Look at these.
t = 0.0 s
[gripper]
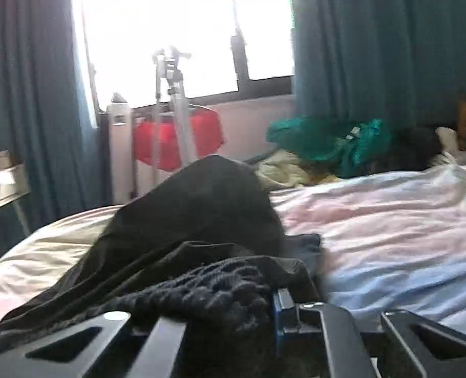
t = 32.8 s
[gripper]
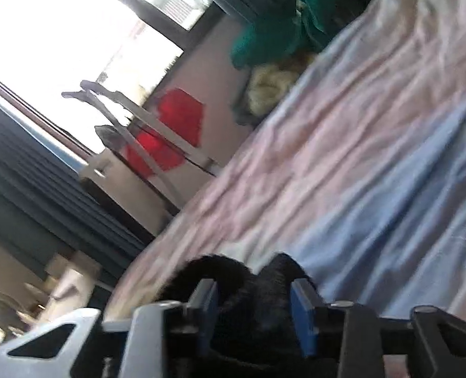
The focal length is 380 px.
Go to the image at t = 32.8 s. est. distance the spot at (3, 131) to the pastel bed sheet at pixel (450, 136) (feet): 7.2
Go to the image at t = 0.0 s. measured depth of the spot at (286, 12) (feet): 6.4
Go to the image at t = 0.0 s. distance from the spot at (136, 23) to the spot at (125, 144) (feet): 3.3
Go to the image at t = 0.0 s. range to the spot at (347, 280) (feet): 1.5
